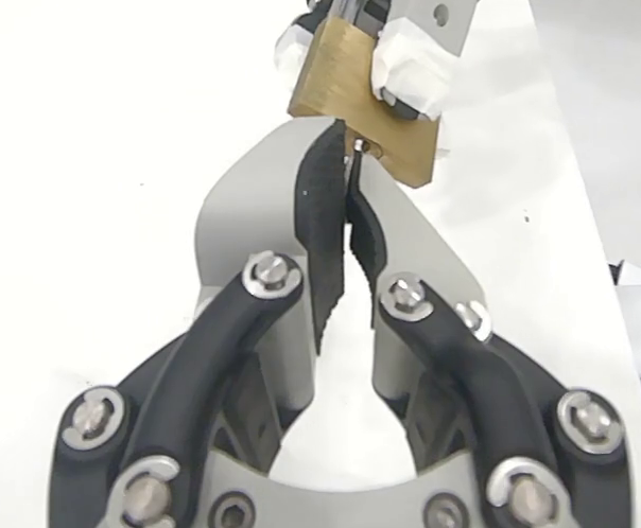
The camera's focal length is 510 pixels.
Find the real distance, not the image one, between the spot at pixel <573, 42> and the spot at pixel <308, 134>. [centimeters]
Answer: In the real scene, the spot at pixel <573, 42> and the spot at pixel <308, 134> are separated by 166.2 centimeters, point to point.
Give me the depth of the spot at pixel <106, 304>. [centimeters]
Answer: The distance from the camera to the spot at pixel <106, 304> is 31.6 centimeters.
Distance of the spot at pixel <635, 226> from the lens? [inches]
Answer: The distance from the camera to the spot at pixel <635, 226> is 43.5 inches.
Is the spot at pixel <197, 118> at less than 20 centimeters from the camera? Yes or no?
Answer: No.
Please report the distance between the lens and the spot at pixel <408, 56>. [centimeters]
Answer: The depth of the spot at pixel <408, 56> is 12.5 centimeters.
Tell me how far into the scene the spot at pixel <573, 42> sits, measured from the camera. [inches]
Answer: The camera is separated from the spot at pixel <573, 42> by 56.1 inches.
